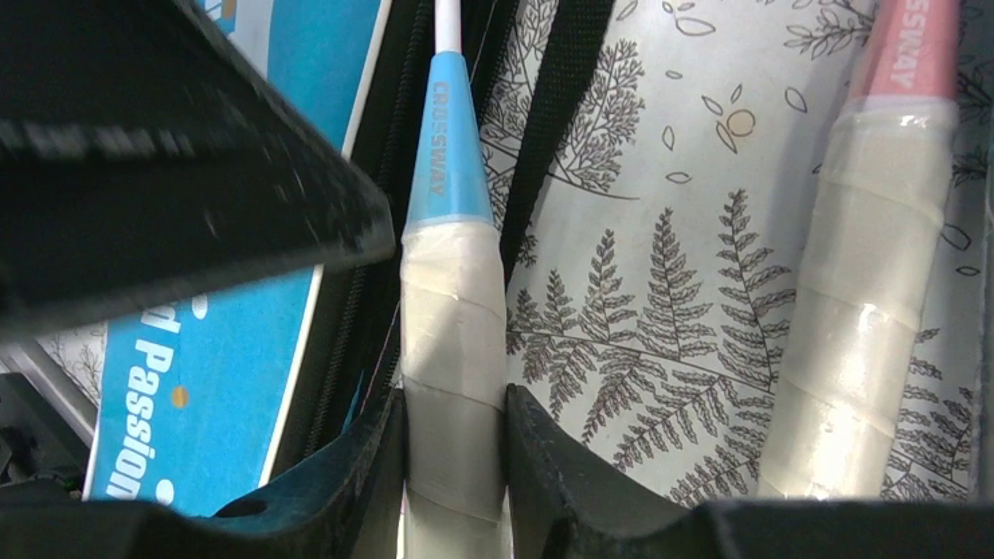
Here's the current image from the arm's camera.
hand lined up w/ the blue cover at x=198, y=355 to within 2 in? No.
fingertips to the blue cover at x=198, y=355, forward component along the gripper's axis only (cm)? 5.1 cm.
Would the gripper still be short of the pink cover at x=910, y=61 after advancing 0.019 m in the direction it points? Yes.
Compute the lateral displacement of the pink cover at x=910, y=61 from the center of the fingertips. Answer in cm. 10.0 cm right.
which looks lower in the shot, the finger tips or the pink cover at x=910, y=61 The finger tips.
